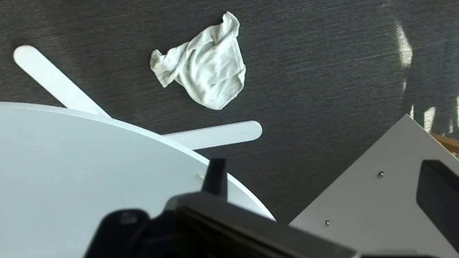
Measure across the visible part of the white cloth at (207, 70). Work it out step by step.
Real size ≈ 26.1 cm
Edges: (192, 40), (226, 104)
Size in the image = sqrt((226 - 192)^2 + (104 - 40)^2) = 72 px
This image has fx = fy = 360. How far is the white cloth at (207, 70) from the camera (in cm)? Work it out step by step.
Depth = focal length * real size / size in the image = 360 * 26.1 / 72 = 130.5 cm
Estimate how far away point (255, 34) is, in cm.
125.8
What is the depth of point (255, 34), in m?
1.258
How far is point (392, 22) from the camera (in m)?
1.297
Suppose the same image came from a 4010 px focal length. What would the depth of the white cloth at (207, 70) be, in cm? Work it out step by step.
Depth = focal length * real size / size in the image = 4010 * 26.1 / 72 = 1453.6 cm
